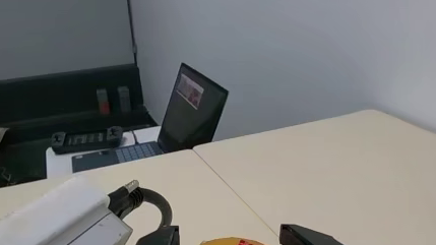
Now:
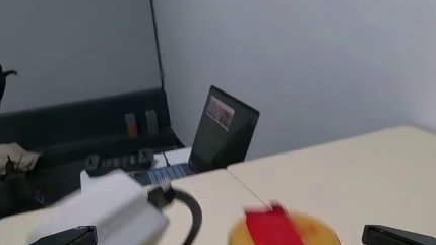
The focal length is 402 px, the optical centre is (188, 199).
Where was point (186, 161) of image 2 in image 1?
[155, 139]
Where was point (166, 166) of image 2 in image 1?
[134, 144]
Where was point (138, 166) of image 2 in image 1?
[106, 144]
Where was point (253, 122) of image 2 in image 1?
[222, 101]
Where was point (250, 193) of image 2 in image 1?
[215, 175]
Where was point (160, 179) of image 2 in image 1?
[127, 157]
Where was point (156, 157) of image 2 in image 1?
[124, 135]
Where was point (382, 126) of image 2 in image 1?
[349, 109]
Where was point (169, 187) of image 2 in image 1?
moved
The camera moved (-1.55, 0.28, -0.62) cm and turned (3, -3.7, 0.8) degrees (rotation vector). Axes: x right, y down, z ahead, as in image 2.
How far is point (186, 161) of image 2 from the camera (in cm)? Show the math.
Match in image 1: (155, 139)
Lens distortion: small
With the camera's turn undone = (155, 139) rotated by (-3, 3.7, -0.8) degrees = (180, 161)
Parallax in x = 180 − 186 = -6 px, too small to triangulate
Depth by eye ≈ 112.2 cm
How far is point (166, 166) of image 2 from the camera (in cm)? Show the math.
Match in image 1: (134, 144)
Lens distortion: small
With the camera's turn undone = (134, 144) rotated by (-3, 3.7, -0.8) degrees = (160, 166)
Parallax in x = 160 − 166 = -6 px, too small to triangulate
Depth by eye ≈ 109.3 cm
